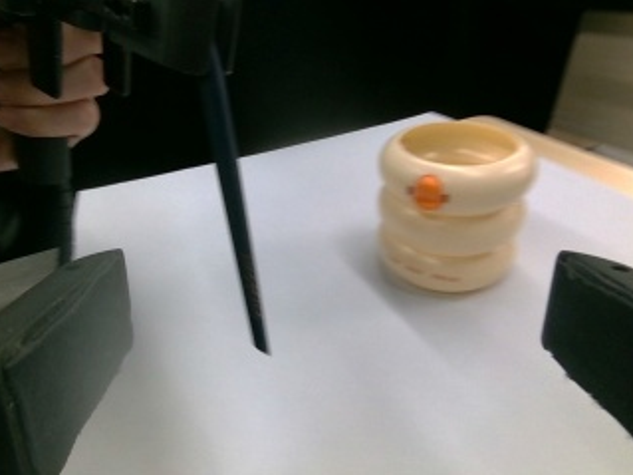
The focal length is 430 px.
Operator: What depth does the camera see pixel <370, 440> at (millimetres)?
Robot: 228 millimetres
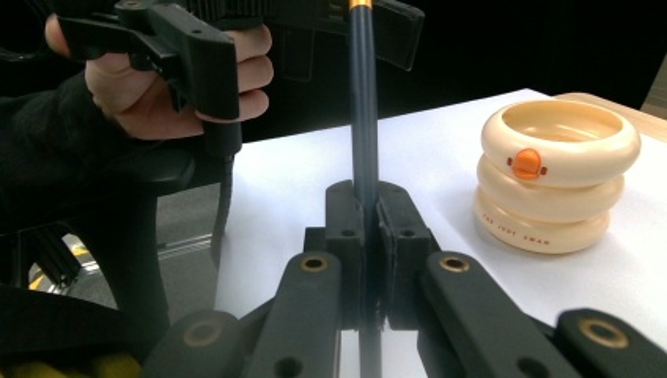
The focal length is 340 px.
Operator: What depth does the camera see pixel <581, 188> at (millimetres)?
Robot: 237 millimetres
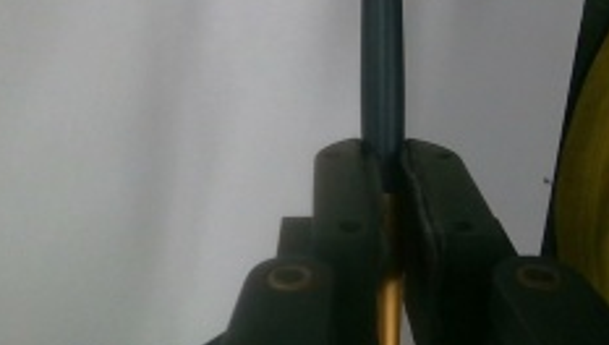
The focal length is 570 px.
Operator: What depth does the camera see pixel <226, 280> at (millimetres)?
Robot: 180 millimetres
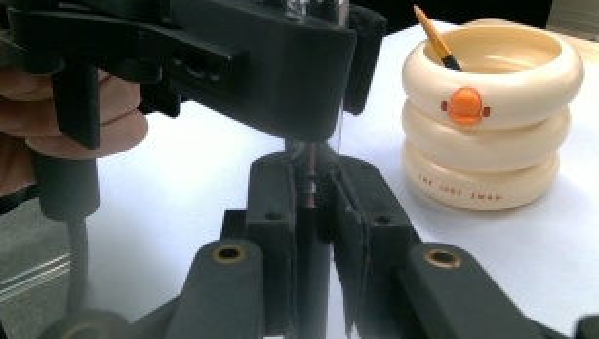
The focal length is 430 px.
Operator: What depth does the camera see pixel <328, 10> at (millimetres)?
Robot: 79 millimetres
